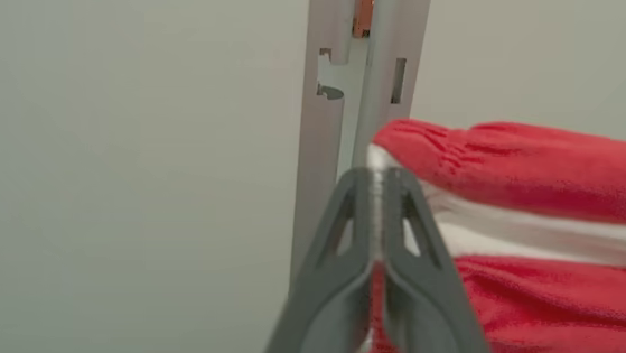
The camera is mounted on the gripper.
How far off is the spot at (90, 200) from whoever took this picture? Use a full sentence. The distance from the camera to the spot at (90, 200) comes out to 39.5 cm.
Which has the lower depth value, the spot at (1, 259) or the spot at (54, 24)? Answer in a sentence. Weighing the spot at (1, 259) against the spot at (54, 24) for camera distance, the nearer is the spot at (54, 24).
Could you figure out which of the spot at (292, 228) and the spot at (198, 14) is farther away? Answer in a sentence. Of the spot at (292, 228) and the spot at (198, 14), the one with the larger depth is the spot at (292, 228).
